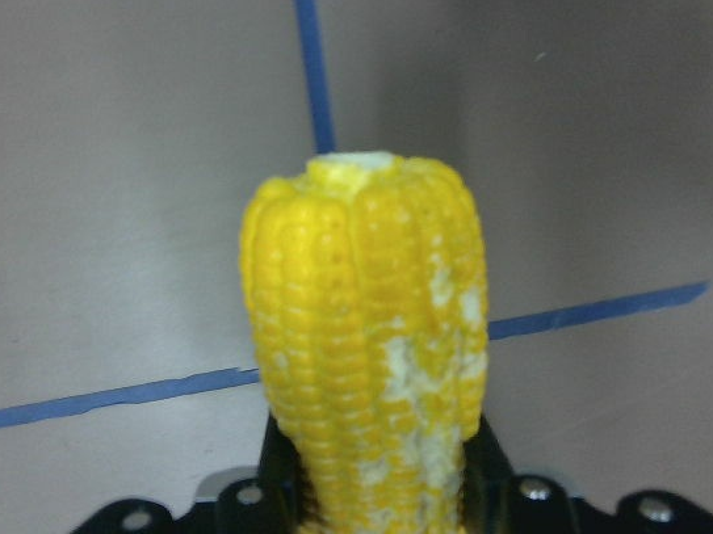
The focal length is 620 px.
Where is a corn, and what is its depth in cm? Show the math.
Pixel: (364, 251)
Edges: (255, 343), (485, 343)
Size in the image = 485 - 255 = 230 px
Physical size ≈ 5.7 cm
Distance from the camera = focal length · physical size / size in the image = 620 · 5.7 / 230 = 15.4 cm
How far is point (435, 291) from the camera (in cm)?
14.9
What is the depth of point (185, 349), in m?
0.30
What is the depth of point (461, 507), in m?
0.15
